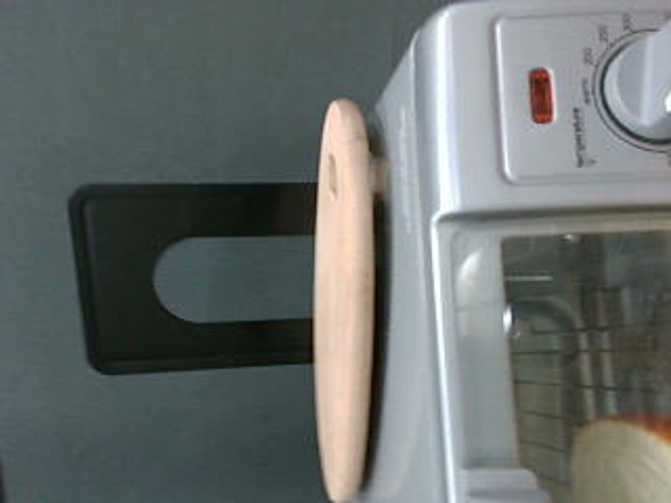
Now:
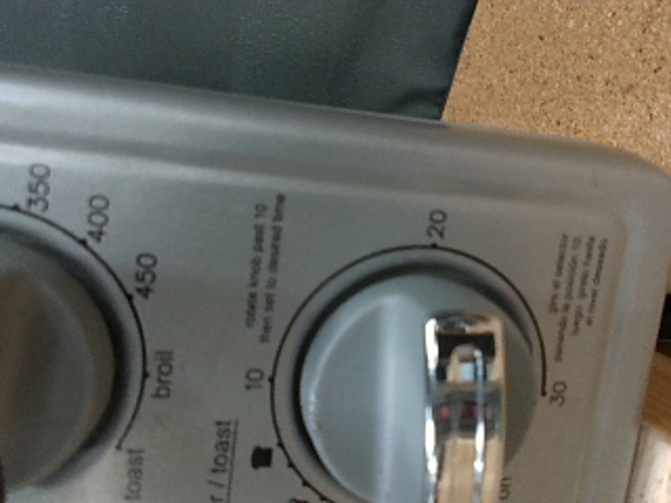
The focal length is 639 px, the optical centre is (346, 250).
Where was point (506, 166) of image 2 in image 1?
out of view
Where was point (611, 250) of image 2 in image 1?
out of view
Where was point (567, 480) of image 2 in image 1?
out of view
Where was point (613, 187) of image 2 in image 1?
out of view
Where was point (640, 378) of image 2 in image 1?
out of view
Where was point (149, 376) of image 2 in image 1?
out of view
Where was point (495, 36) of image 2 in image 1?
out of view
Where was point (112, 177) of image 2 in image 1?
out of view
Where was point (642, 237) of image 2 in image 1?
out of view
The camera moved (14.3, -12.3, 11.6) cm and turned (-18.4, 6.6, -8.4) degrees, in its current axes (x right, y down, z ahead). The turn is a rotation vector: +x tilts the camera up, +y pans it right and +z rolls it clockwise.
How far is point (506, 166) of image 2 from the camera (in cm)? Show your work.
Same point in image 1: out of view, so can't triangulate
Depth by eye ~ 9.5 cm
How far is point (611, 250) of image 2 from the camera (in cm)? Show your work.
Same point in image 1: out of view, so can't triangulate
Depth by eye ~ 10.1 cm
